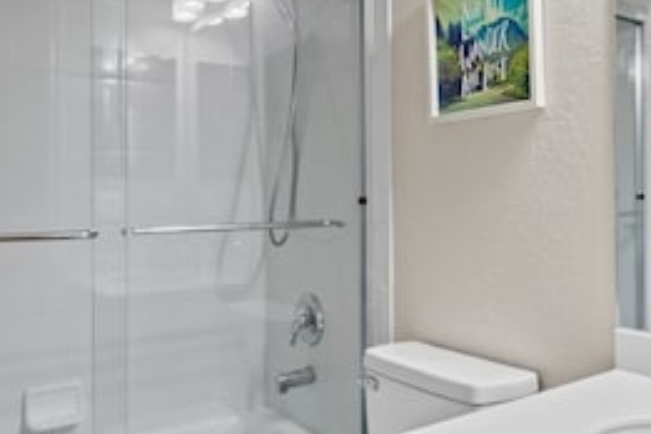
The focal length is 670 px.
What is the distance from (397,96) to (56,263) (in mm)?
1106

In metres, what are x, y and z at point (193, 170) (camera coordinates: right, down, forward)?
(-0.40, -0.15, 2.11)

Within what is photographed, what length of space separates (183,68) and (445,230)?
3.22ft

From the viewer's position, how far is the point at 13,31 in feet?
6.57

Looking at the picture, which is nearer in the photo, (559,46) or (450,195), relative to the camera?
(559,46)

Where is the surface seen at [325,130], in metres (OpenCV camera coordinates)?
(0.01, -0.26, 2.01)

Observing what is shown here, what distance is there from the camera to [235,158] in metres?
2.15

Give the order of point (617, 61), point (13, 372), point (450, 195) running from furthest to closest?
point (13, 372), point (450, 195), point (617, 61)

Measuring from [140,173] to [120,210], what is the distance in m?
0.13

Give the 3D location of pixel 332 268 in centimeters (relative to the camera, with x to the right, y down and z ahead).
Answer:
(3, 15, 202)

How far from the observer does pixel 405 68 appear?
1744 millimetres

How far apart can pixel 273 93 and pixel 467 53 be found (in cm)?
77

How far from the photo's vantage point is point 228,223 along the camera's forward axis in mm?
2130

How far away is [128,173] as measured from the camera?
6.62 feet

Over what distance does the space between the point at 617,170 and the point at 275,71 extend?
118cm

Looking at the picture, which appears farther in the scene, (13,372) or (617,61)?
(13,372)

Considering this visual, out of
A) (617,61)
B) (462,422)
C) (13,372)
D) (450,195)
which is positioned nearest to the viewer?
(462,422)

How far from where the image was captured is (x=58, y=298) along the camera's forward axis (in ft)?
6.65

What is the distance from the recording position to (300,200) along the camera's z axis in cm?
206

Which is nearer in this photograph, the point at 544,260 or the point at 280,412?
the point at 544,260

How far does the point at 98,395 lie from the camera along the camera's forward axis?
2001mm

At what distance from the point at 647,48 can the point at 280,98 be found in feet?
3.84

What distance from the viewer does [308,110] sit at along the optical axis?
80.5 inches
